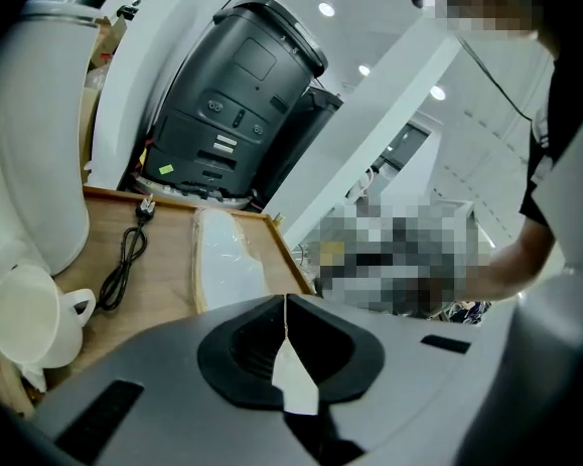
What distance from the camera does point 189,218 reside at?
259 mm

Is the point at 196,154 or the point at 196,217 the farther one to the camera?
the point at 196,154

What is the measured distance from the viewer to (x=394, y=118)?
1.596 feet

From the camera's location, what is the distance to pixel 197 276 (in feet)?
0.618

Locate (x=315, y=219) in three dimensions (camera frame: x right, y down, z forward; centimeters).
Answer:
(13.2, -7.1, 82.1)

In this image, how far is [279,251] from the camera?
0.375 metres

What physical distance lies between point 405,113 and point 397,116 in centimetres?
7.0

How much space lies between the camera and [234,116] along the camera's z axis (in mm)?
504

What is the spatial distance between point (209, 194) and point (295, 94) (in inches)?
26.46

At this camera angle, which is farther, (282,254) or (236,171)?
(236,171)

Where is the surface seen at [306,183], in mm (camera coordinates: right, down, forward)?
(73, -236, 701)

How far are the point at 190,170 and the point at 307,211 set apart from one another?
57.9 centimetres

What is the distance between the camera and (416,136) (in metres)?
3.800

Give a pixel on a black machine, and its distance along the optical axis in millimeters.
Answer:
(232, 102), 454 millimeters

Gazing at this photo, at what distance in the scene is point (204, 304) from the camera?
0.171 metres

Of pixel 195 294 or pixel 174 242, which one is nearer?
pixel 195 294

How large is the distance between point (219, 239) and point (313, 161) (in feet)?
1.971

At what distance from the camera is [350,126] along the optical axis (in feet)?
1.827
